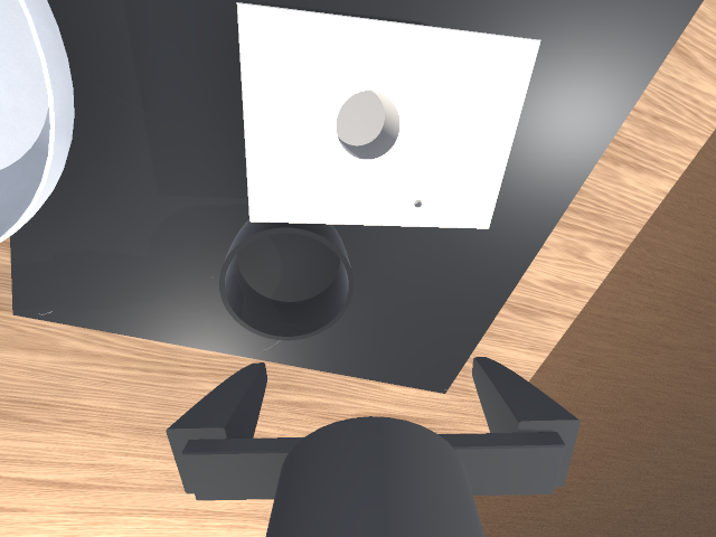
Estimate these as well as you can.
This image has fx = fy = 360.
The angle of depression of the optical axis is 60°.
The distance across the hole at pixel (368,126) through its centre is 3.1 centimetres.
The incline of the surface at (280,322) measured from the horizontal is 89°.
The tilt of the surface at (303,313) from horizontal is 88°.
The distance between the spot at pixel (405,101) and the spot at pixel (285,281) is 14.7 centimetres.
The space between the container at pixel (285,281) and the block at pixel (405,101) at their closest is 0.5 centimetres.
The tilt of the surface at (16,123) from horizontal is 0°.
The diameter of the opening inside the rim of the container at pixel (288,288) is 7.4 centimetres.
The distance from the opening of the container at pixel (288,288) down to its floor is 3.9 centimetres.
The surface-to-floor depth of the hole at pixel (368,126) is 3.7 centimetres.
